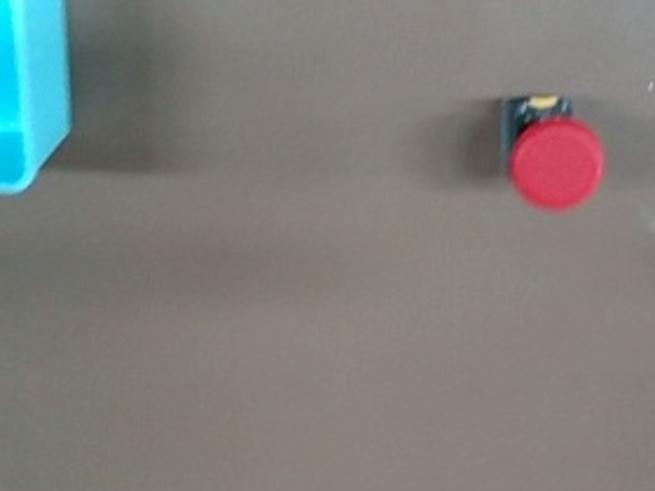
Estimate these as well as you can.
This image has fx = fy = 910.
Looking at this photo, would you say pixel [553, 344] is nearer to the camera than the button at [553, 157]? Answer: no
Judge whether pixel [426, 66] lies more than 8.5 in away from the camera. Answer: yes
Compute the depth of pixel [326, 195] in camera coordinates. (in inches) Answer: roughly 18 in
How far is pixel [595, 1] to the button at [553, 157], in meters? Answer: roughly 0.10 m
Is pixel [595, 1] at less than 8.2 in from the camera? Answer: no
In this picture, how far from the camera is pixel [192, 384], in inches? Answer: roughly 19 in
